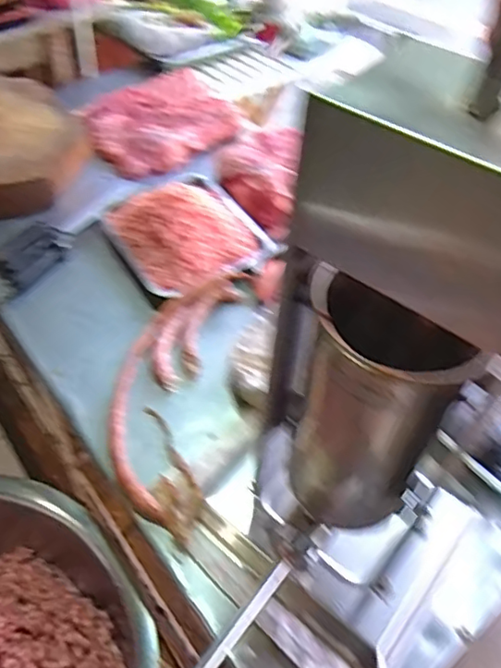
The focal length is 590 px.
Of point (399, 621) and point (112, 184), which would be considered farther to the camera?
point (112, 184)

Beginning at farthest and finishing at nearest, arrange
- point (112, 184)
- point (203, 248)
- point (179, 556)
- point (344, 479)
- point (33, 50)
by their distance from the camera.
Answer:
point (33, 50) > point (112, 184) > point (203, 248) > point (179, 556) > point (344, 479)

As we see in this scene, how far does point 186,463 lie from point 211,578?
15.2cm

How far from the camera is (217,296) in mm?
1021

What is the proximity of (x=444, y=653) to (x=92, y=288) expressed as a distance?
77.6 centimetres

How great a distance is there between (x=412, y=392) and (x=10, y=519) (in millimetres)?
772

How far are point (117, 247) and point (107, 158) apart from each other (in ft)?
1.007

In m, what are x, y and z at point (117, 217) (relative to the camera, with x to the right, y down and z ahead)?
(-0.266, -0.234, 1.143)

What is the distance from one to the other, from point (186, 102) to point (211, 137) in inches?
4.60

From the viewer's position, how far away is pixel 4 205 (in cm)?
126.1

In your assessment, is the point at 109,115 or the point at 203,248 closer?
the point at 203,248

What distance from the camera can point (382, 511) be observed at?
676 millimetres

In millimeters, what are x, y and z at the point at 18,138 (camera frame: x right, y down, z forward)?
(-501, -423, 1210)

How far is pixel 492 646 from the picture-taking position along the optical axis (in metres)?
1.360

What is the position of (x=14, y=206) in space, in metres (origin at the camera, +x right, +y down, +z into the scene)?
(-0.532, -0.288, 1.276)

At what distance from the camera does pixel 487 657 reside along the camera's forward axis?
1.351 meters

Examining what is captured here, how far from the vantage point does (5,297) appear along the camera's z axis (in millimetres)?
1038

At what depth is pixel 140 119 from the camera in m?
1.344

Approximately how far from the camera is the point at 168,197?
1.071 metres

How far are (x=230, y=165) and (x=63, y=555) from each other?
2.629ft

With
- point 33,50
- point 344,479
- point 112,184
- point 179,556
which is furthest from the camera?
point 33,50

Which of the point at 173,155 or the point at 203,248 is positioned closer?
the point at 203,248

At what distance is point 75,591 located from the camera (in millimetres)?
925
